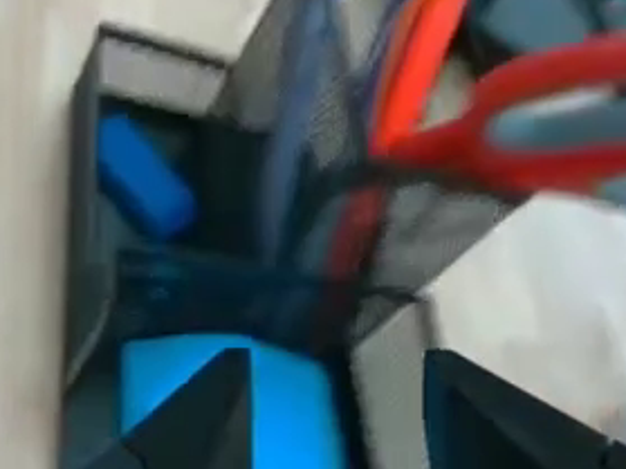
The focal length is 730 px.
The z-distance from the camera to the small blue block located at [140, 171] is 26 cm.
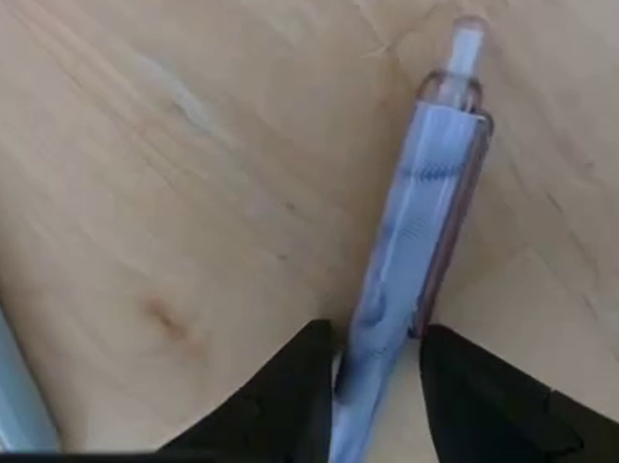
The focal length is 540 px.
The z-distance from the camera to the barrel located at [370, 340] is 9 cm.
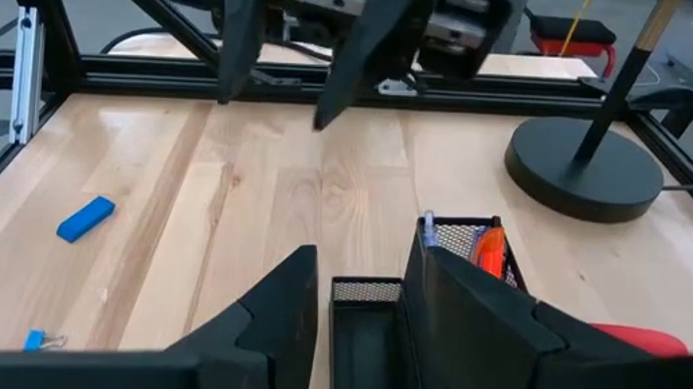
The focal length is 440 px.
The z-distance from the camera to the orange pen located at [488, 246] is 25 cm.
